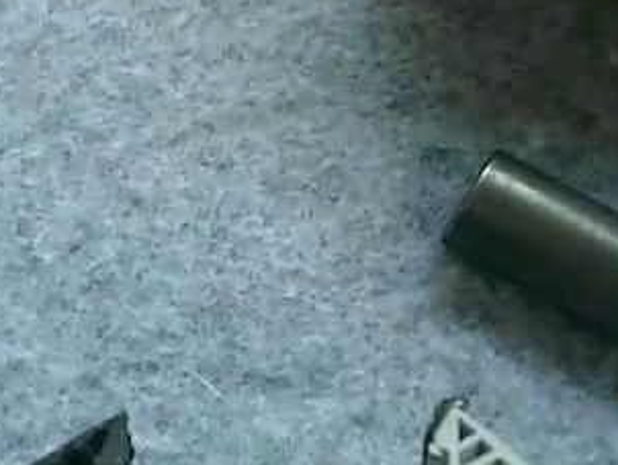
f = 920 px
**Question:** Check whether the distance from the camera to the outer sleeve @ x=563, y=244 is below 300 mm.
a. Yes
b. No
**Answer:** a

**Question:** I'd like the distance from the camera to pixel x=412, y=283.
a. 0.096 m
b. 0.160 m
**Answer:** b

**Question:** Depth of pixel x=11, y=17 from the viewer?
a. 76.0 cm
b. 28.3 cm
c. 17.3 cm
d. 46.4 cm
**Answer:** c

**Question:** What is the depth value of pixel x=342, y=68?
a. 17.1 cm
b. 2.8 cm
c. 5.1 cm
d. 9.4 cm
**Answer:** a

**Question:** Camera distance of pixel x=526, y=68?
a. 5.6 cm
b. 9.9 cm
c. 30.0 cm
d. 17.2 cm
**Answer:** d

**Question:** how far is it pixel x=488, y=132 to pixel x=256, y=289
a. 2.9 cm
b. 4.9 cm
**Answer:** b

